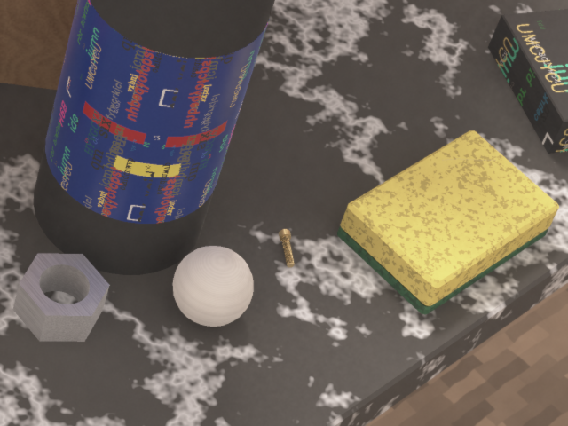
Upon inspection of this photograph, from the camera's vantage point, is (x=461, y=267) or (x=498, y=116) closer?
(x=461, y=267)

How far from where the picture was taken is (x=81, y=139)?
1.047m

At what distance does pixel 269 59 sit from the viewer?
1.231 metres

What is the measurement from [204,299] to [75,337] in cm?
6.5

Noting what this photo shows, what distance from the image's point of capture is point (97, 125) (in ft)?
3.390

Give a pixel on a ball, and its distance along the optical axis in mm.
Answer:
[213, 286], 1064 mm

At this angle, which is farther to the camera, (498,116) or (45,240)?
(498,116)

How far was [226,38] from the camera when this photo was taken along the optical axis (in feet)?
3.242

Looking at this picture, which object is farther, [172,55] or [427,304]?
[427,304]

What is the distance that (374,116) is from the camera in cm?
122.0

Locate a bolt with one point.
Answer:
(287, 246)

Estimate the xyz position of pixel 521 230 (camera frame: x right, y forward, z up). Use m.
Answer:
(0.124, 1.154, -0.009)

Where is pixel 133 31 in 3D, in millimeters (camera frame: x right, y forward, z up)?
(-67, 984, 81)

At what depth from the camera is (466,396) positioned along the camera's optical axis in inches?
79.61

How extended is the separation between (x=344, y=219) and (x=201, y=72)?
173 mm

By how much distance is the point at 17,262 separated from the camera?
1.091 m

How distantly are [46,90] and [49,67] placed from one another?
0.016m

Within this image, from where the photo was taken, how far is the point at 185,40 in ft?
3.221

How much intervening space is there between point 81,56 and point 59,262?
0.110m
